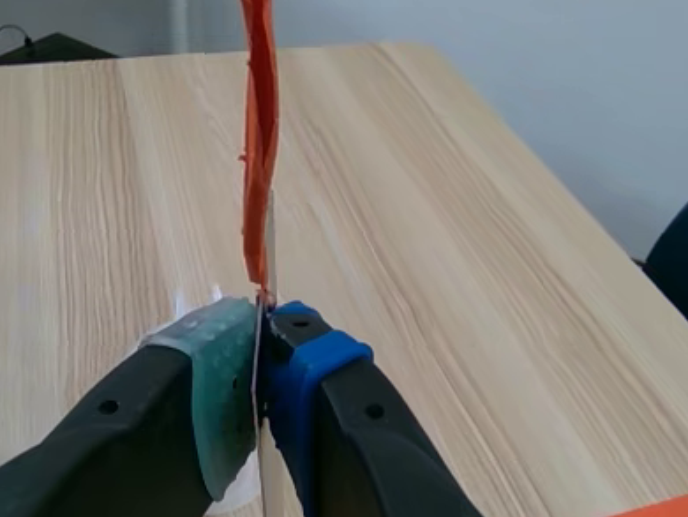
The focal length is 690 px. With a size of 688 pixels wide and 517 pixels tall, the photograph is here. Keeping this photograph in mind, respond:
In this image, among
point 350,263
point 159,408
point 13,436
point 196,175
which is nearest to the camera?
point 159,408

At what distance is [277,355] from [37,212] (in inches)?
21.64

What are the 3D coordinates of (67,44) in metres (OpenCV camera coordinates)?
(-0.560, -0.432, 1.416)

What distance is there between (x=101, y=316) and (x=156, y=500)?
450 millimetres

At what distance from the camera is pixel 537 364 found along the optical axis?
1.682ft

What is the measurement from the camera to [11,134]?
0.681m

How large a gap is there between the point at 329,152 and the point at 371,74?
18.1cm

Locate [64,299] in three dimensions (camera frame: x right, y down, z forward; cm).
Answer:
(-21.4, 3.1, 52.1)

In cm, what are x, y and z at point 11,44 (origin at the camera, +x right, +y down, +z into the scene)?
(-76.1, -48.8, 159.2)

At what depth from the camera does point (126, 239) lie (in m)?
0.578

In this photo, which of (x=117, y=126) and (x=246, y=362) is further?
(x=117, y=126)

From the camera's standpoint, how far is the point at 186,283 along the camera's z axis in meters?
0.545

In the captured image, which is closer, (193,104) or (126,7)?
(193,104)

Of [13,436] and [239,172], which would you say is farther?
[239,172]

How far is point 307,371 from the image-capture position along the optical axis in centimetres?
9.7

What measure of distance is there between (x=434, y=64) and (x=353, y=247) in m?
0.383

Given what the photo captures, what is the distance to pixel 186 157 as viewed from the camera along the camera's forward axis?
2.218 feet

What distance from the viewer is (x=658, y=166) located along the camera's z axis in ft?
3.410

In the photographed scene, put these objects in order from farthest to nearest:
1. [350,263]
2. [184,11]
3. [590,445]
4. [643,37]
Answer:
[184,11], [643,37], [350,263], [590,445]

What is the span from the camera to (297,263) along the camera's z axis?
574 millimetres

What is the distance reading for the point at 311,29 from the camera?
1265 millimetres
